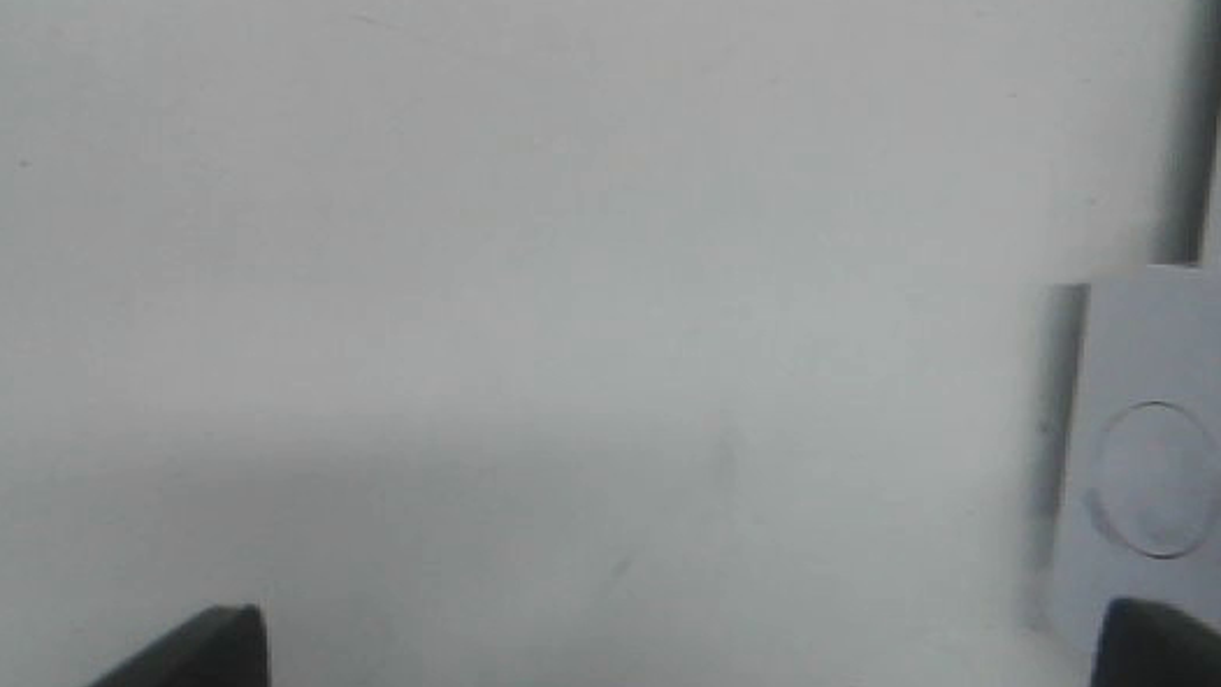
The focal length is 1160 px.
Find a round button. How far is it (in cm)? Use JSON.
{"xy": [1154, 465], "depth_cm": 27.7}
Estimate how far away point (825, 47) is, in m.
0.264
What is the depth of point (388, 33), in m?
0.227
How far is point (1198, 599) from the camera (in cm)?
26.5
